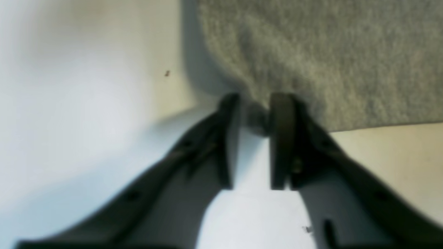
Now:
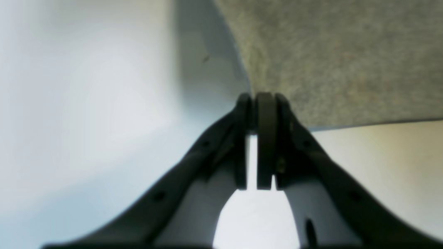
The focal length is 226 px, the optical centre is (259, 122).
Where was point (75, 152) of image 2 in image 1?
[12, 178]
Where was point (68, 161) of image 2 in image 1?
[4, 189]
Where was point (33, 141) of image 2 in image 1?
out of view
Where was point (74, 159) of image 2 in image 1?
[10, 187]
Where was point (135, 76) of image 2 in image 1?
[87, 92]
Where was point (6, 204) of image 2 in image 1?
out of view
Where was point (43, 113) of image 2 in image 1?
out of view
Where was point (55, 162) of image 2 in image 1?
out of view
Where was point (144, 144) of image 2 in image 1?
[97, 169]
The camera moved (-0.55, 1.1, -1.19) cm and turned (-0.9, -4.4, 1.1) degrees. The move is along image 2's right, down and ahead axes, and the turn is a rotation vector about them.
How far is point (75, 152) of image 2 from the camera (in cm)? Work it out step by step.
In image 1: (12, 178)
Lens distortion: too large to triangulate
Estimated depth ~ 13.1 cm
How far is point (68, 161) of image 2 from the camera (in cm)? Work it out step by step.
In image 1: (4, 189)
Lens distortion: too large to triangulate
Estimated depth ~ 13.1 cm
